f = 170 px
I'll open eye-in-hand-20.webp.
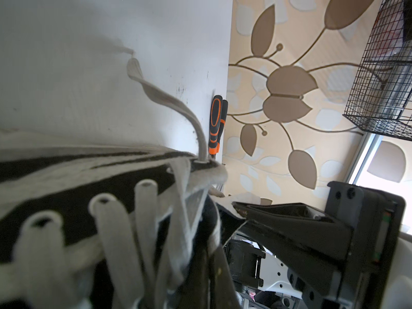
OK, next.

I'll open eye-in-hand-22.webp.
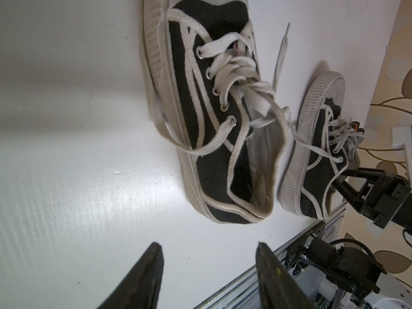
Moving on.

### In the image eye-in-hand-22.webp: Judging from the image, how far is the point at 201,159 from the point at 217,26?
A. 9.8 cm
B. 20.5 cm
A. 9.8 cm

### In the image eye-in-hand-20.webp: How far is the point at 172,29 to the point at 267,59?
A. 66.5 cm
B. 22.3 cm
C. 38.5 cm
C. 38.5 cm

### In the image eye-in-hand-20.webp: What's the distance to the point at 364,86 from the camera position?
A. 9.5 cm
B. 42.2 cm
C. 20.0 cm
B. 42.2 cm

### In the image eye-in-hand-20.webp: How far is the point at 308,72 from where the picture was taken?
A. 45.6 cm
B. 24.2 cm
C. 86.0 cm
A. 45.6 cm

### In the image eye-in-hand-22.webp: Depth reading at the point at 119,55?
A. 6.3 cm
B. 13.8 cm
B. 13.8 cm

